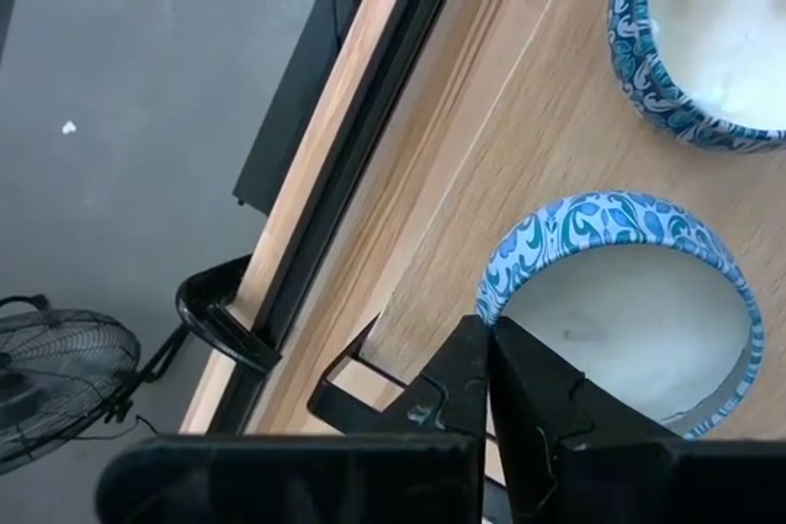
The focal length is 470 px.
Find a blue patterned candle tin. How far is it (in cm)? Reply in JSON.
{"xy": [630, 223], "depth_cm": 9.0}
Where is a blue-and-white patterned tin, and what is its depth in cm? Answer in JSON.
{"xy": [588, 220], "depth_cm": 9.2}
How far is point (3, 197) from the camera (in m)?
1.362
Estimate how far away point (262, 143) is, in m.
0.673
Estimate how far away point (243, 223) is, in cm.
124.0
